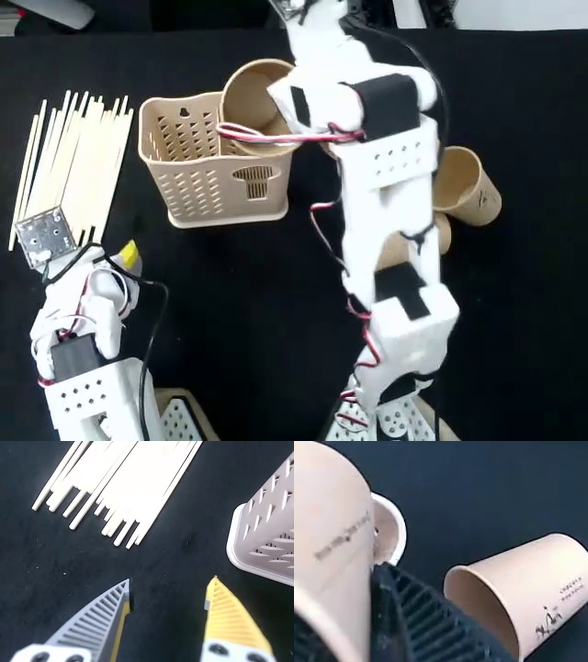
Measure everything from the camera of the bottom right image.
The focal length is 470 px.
Tell me: pixel column 444, row 634 or pixel column 393, row 486, which is nearer the camera? Pixel column 444, row 634.
Which one is deeper in the image, pixel column 569, row 586 or pixel column 522, row 463? The more distant is pixel column 522, row 463.
How much distance separates the camera from pixel column 428, row 573 (metres)? Roughly is fine. Close to 0.35 metres.
Quick check: how far is pixel column 569, row 586 from pixel column 522, row 463 (metres)? Roughly is fine. 0.12 metres or so.
